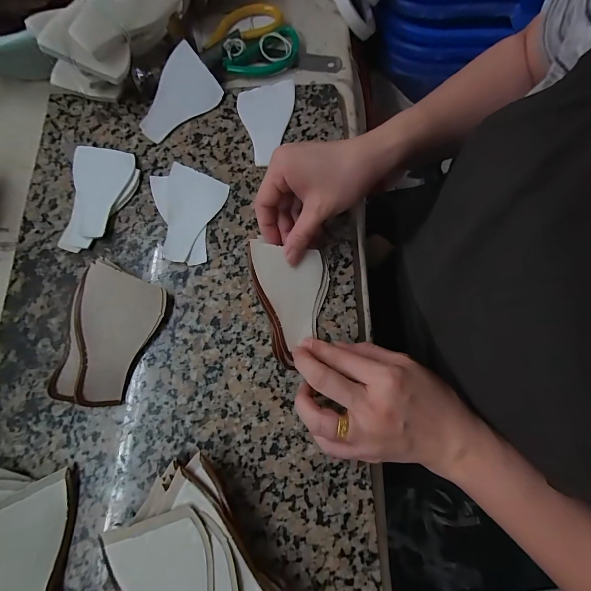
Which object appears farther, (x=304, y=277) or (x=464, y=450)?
(x=304, y=277)

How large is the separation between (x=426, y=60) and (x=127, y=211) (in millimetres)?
511

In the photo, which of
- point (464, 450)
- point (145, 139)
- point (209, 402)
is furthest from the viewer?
point (145, 139)

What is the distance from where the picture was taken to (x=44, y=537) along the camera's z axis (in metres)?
0.249

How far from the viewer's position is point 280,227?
302 millimetres

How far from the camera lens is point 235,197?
337 mm

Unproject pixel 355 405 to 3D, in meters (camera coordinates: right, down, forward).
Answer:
(0.044, 0.080, 0.230)

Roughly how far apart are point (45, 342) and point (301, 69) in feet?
1.393

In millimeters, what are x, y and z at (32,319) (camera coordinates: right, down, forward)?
(-255, 23, 303)

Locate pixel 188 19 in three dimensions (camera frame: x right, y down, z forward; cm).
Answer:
(-13.5, -35.1, 39.8)

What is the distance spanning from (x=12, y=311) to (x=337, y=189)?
0.330m

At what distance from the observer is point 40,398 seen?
0.285 metres

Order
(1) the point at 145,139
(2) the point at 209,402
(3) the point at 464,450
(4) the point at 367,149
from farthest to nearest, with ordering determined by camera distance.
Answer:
(1) the point at 145,139, (2) the point at 209,402, (4) the point at 367,149, (3) the point at 464,450

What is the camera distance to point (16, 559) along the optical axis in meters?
0.241

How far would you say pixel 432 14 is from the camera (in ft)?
1.466

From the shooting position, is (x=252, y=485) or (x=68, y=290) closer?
(x=252, y=485)

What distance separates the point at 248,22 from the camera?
408mm

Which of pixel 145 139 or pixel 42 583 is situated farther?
pixel 145 139

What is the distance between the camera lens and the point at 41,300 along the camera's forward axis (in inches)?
12.12

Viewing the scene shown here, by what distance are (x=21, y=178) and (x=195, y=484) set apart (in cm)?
38.9

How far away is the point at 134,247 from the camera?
323 mm

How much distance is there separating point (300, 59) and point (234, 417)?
433mm

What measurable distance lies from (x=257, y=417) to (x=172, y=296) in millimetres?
142
